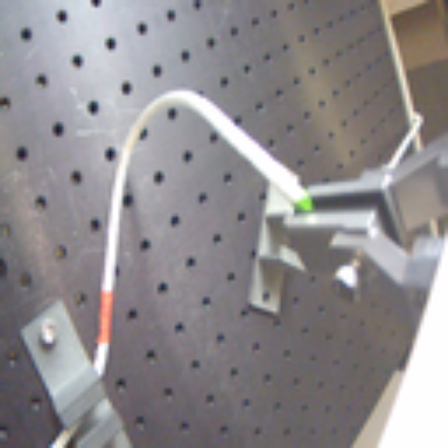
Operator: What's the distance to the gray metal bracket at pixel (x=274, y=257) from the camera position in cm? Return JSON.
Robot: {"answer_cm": 26.7}
